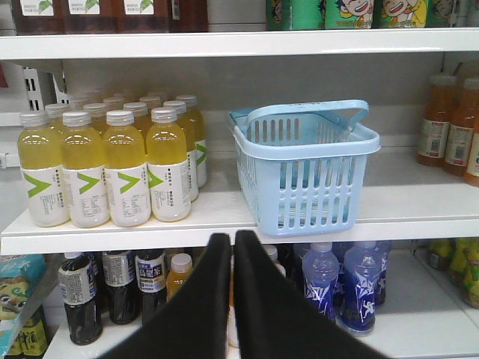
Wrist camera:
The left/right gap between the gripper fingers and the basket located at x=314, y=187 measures 5.1 in to the right.
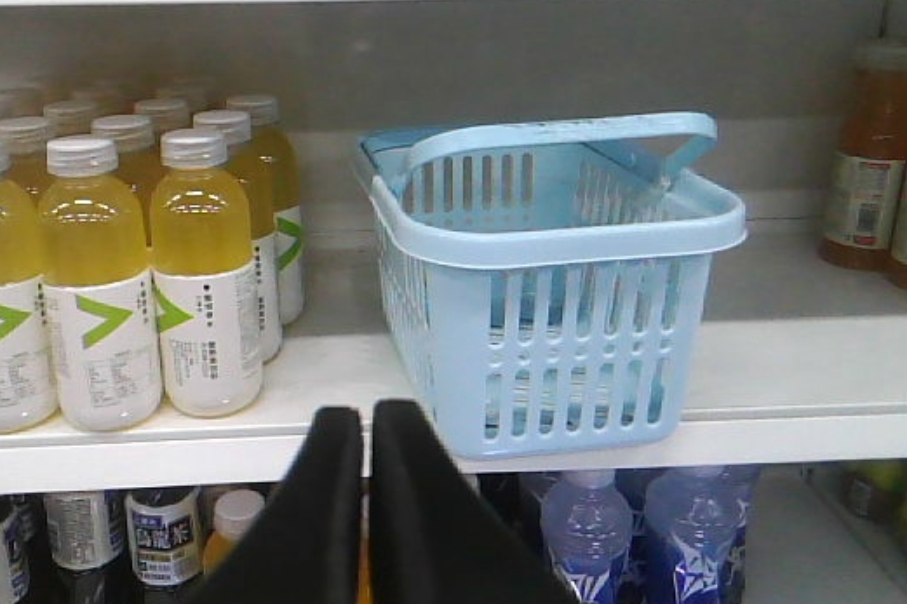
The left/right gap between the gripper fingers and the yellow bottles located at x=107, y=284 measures 5.8 in to the left.
